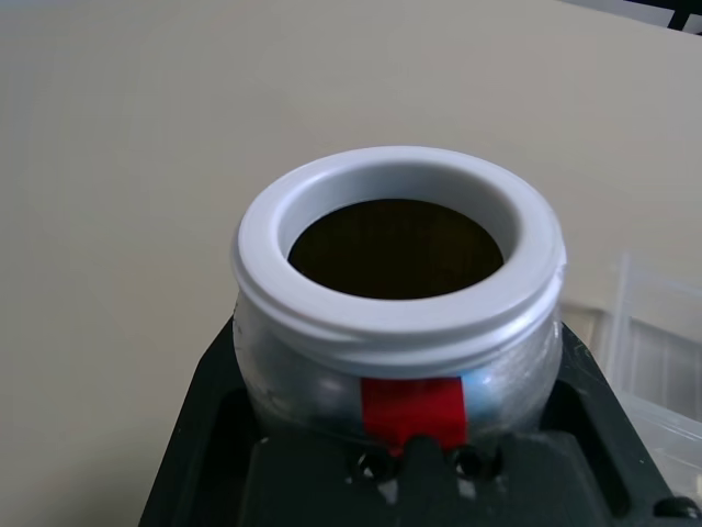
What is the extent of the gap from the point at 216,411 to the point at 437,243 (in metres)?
0.057

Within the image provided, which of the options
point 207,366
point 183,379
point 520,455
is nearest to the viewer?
point 520,455

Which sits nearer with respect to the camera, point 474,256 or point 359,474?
point 359,474

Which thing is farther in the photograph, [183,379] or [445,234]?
[183,379]

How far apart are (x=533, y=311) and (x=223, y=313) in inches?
7.62

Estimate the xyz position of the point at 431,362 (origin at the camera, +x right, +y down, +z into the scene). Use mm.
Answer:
(11, 14, 62)

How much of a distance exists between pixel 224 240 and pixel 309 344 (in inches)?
8.99

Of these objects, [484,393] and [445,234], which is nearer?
[484,393]

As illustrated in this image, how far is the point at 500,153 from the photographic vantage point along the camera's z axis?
0.372 meters

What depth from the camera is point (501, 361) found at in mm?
68

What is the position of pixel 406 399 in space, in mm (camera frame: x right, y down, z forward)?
(8, 20, 65)

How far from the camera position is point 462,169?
87mm

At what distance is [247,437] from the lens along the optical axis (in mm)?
82

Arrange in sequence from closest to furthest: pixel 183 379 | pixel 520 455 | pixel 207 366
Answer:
pixel 520 455, pixel 207 366, pixel 183 379

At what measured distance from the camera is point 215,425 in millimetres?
75

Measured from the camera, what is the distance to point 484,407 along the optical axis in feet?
0.223

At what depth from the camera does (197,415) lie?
76mm

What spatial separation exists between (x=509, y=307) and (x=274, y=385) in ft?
0.129

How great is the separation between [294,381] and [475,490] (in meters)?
0.030

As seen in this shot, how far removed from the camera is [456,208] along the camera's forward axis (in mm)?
91

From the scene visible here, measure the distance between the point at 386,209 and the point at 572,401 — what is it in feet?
0.170

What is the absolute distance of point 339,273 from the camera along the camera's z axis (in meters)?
0.100

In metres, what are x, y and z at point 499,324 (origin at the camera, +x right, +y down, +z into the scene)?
(0.022, 0.009, 0.064)
